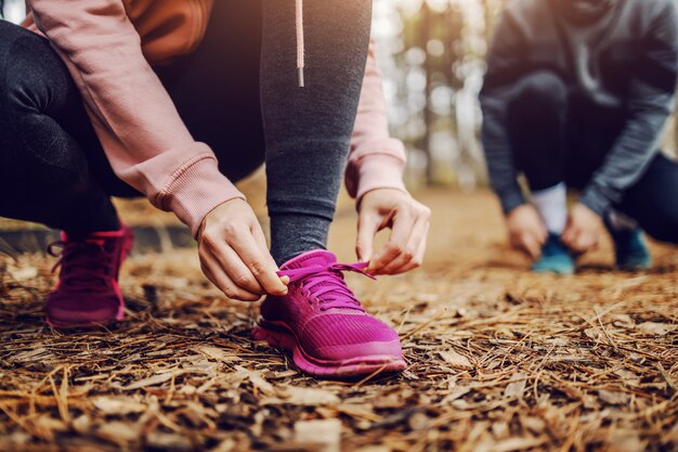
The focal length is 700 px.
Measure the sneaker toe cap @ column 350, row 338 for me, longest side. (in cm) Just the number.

10.3

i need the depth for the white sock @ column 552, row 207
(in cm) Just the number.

156.2

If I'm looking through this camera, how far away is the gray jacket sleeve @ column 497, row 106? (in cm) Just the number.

159.3

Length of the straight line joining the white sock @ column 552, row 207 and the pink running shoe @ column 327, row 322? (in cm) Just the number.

96.6

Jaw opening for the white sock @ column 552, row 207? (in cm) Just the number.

6.7

